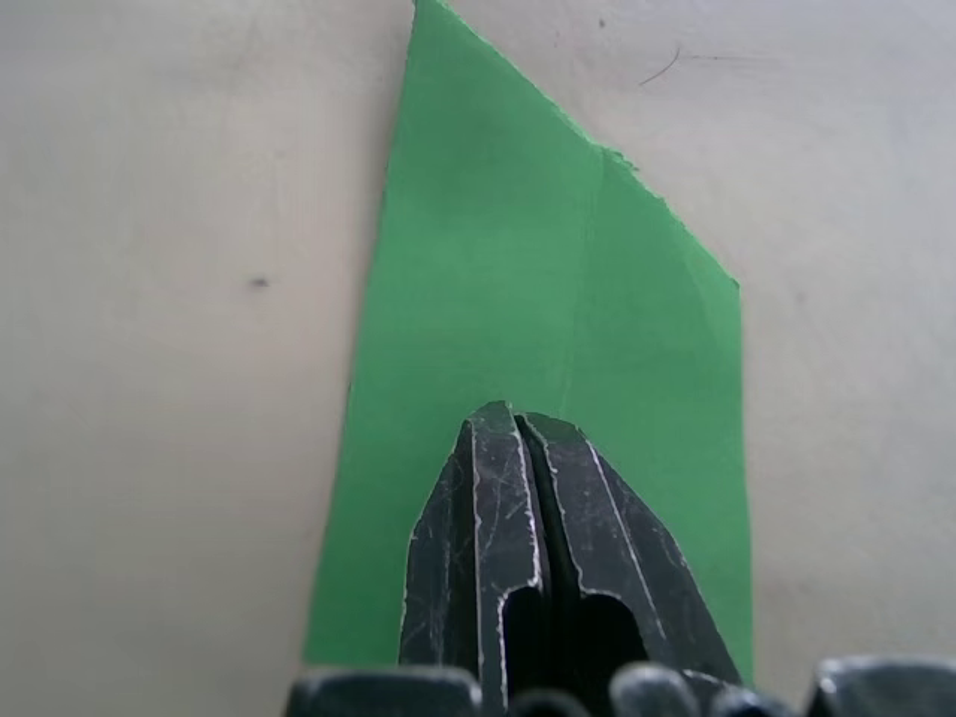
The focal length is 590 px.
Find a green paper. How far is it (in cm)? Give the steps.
Pixel: (535, 283)
Opposite edges: (361, 331), (740, 341)
Apparent size = √((740 − 361)² + (341 − 331)²) = 379 px
Physical size ≈ 7.3 cm
Depth = focal length × physical size / apparent size = 590 × 7.3 / 379 = 11.4 cm
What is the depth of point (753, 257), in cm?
12.7
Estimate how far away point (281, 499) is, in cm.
10.4
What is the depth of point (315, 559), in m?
0.099
